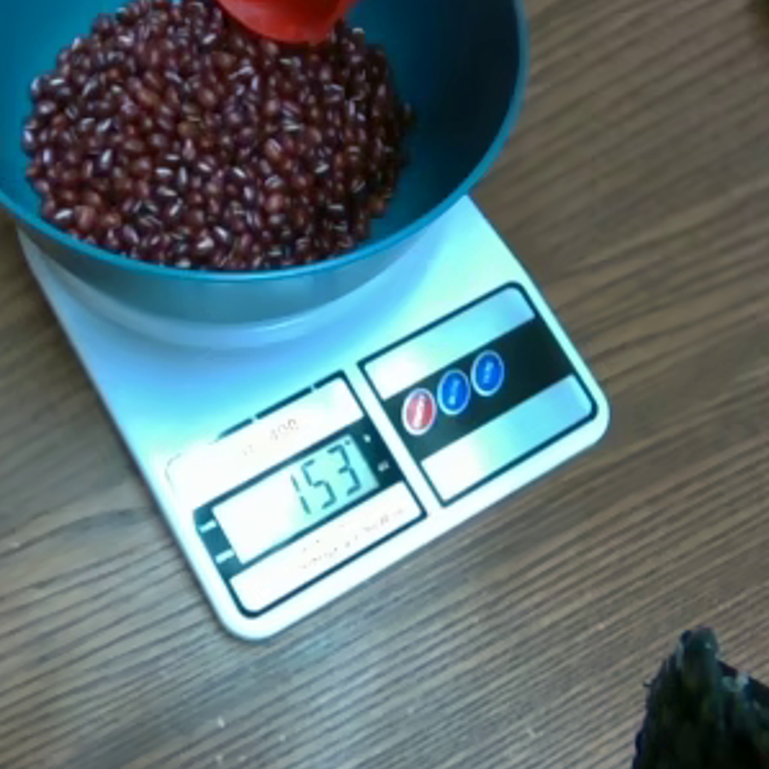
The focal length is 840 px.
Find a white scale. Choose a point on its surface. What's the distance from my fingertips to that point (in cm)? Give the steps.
Where the fingertips would meet: pixel (257, 693), depth ≈ 9.5 cm
White scale: pixel (333, 428), depth ≈ 27.3 cm
Forward = object depth − fingertip depth = 27.3 − 9.5 = 17.8 cm
Right of the fingertips ≈ 2.3 cm
Down from the fingertips ≈ -2.4 cm
Total distance = √(forward² + right² + down²) = √(17.8² + 2.3² + (-2.4)²) = 18.1 cm
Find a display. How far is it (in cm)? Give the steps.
Location: (327, 479)
Opposite edges: (228, 537), (363, 457)
Size in pixels = √((363 − 228)² + (537 − 457)²) = 157 px
True size ≈ 5.1 cm
Distance from the camera = focal length × true size / size in pixels = 840 × 5.1 / 157 = 27.3 cm
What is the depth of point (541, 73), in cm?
35.7
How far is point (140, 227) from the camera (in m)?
0.257
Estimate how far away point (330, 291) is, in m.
0.235
